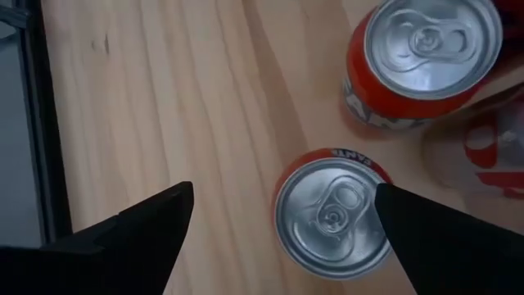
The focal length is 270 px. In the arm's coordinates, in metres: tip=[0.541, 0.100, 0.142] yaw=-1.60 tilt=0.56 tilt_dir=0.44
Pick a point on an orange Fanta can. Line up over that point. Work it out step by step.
Orange Fanta can: pixel (332, 215)
Going straight down, the gripper lands at: (294, 195)
Error right in the picture ≈ 0.017 m
Error up in the picture ≈ -0.008 m
Picture right, in the arm's axes = (cos(yaw), sin(yaw)) = (cos(-1.60), sin(-1.60)) = (-0.029, -1.000)
Picture up, in the arm's axes = (-sin(yaw), cos(yaw)) = (1.000, -0.029)
Move = error right × picture right + error up × picture up = 0.017 × (-0.029, -1.000) + (-0.008) × (1.000, -0.029) = (-0.008, -0.017) m
Target = tip + move = (0.541, 0.100) + (-0.008, -0.017) = (0.533, 0.083) m
Length of the move = √((-0.008)² + (-0.017)²) = 0.019 m
Lined up before the move (within 0.02 m)? 0.019 < 0.02, so yes
